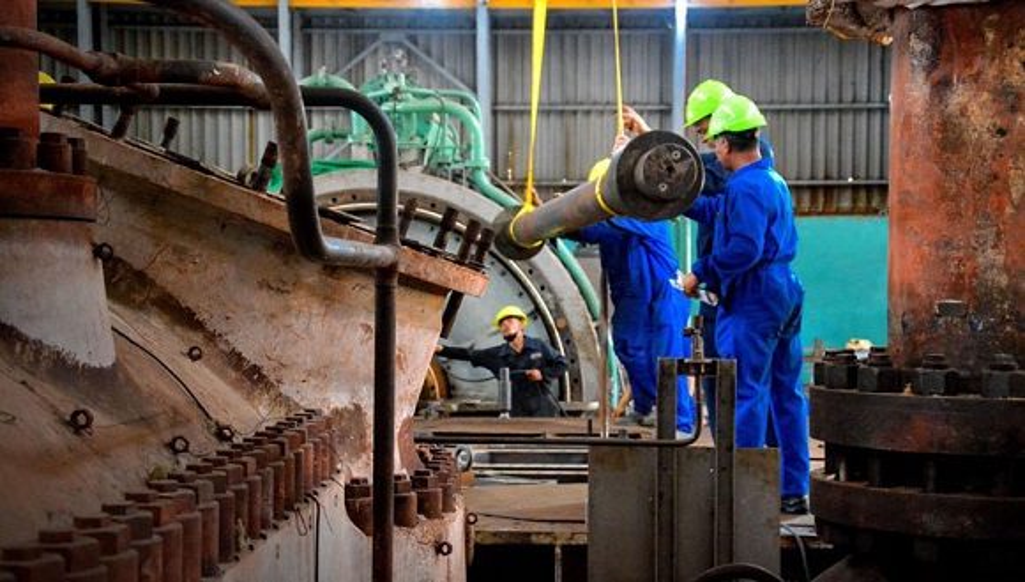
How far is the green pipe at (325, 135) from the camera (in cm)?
916.8
